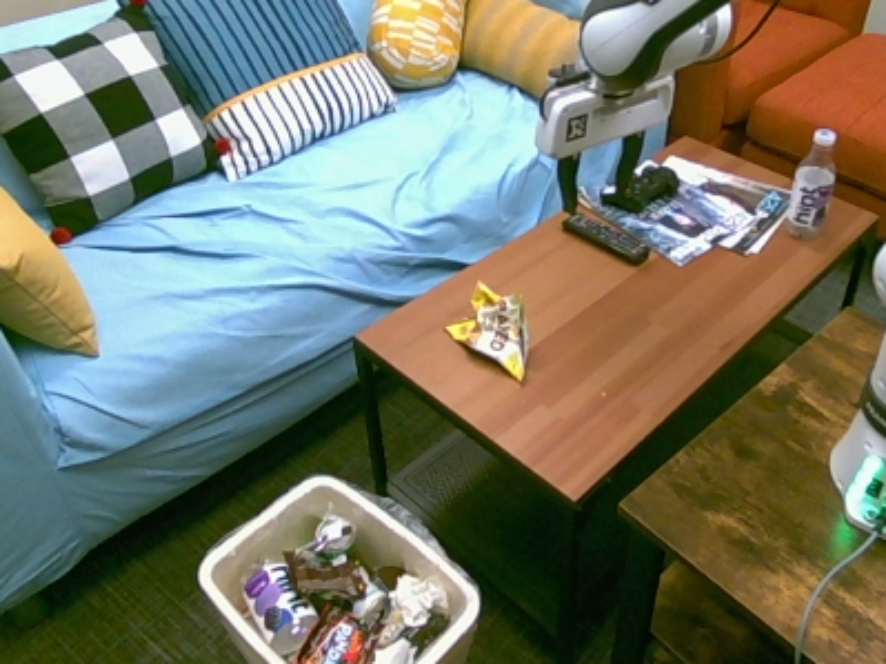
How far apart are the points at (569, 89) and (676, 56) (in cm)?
16.4
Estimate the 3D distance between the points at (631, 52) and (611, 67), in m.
0.028
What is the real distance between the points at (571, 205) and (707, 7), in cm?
37.1
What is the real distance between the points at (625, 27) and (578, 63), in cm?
17.8
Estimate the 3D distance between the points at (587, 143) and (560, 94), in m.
0.078
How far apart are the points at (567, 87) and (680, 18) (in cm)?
22.5
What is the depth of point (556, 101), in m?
1.014
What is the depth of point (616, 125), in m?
1.084
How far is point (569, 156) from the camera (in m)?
1.070
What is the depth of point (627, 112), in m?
1.086
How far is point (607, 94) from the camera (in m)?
1.041
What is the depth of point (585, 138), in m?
1.061
